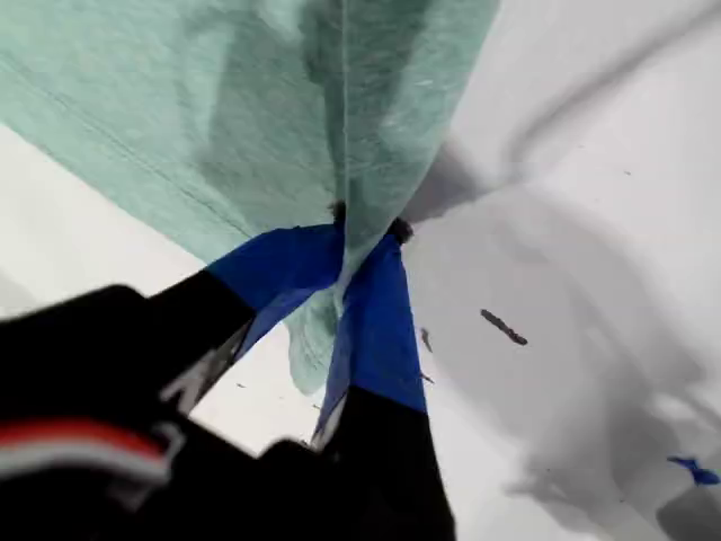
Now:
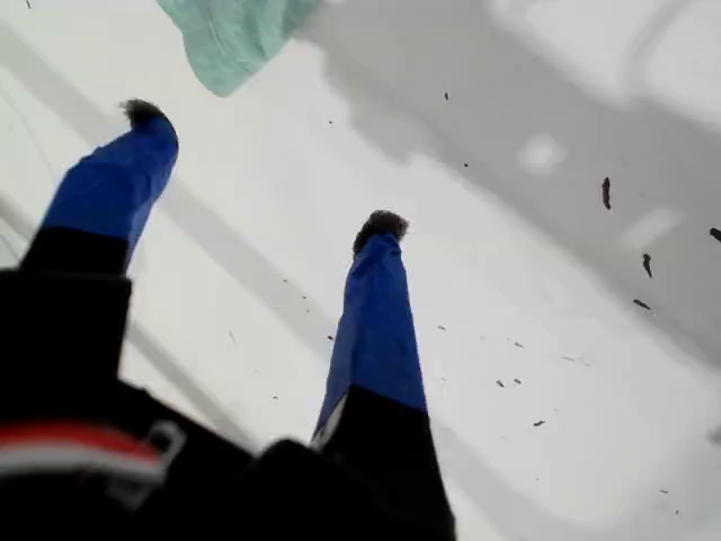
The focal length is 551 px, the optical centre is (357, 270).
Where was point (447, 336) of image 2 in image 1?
[256, 392]
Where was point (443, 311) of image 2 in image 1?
[246, 370]
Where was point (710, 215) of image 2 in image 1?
[478, 299]
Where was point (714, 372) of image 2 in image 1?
[504, 436]
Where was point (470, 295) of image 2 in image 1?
[269, 357]
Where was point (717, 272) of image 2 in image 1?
[493, 350]
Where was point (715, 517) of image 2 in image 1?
out of view
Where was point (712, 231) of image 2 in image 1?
[483, 313]
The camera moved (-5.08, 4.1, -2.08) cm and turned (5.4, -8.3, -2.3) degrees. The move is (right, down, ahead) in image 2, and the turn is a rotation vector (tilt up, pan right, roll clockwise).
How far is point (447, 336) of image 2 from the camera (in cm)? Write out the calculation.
In image 1: (256, 392)
Lens distortion: small
Without the rotation = (256, 392) rotated by (-5.4, 8.3, 2.3) degrees = (330, 443)
Parallax in x = 330 - 447 = -117 px
Pixels from centre = 330 - 357 = -27 px
Depth = (focal length * move right - pixels from centre * move ahead) / parallax = (551 * (-5.08) - (-27) * (-2.08)) / (-117) = (-2799.08 - 56.16) / (-117) = -2855.24 / (-117) = 24.4 cm
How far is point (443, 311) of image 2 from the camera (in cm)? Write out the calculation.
In image 1: (246, 370)
Lens distortion: small
Without the rotation = (246, 370) rotated by (-5.4, 8.3, 2.3) degrees = (321, 419)
Parallax in x = 321 - 443 = -122 px
Pixels from centre = 321 - 357 = -36 px
Depth = (focal length * move right - pixels from centre * move ahead) / parallax = (551 * (-5.08) - (-36) * (-2.08)) / (-122) = (-2799.08 - 74.88) / (-122) = -2873.96 / (-122) = 23.6 cm
